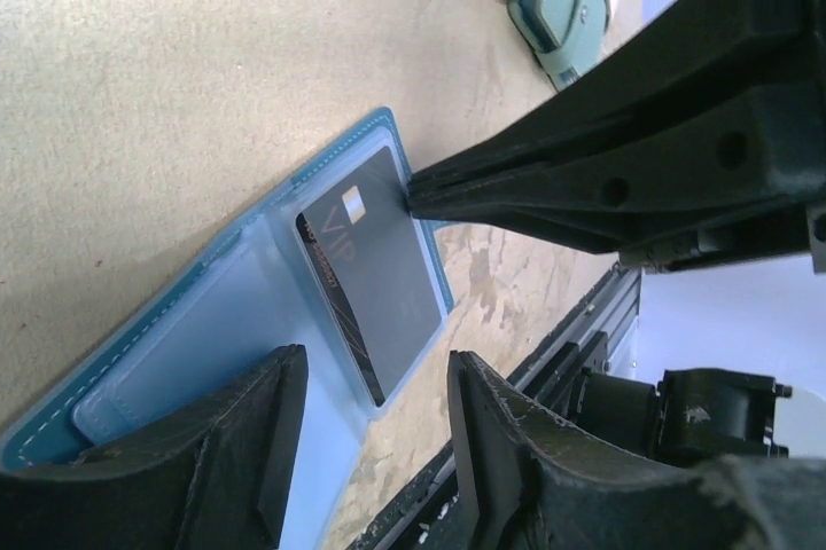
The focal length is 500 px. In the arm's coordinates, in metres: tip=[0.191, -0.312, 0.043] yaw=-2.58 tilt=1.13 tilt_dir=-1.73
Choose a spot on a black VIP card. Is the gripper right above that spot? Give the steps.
Black VIP card: pixel (356, 226)
Going straight down, the gripper lands at: (294, 342)
Offset right in the picture ~ 0.018 m
Offset up in the picture ~ 0.040 m
Picture right, in the arm's axes = (cos(yaw), sin(yaw)) = (cos(-2.58), sin(-2.58)) = (-0.846, -0.533)
Picture up, in the arm's axes = (-sin(yaw), cos(yaw)) = (0.533, -0.846)
Move = offset right * picture right + offset up * picture up = 0.018 * (-0.846, -0.533) + 0.040 * (0.533, -0.846) = (0.006, -0.043) m
New position = tip + move = (0.191, -0.312) + (0.006, -0.043) = (0.197, -0.355) m
Length of the move = sqrt(0.006**2 + (-0.043)**2) = 0.043 m
Lined up (within 0.02 m)? 0.043 >= 0.02, so no
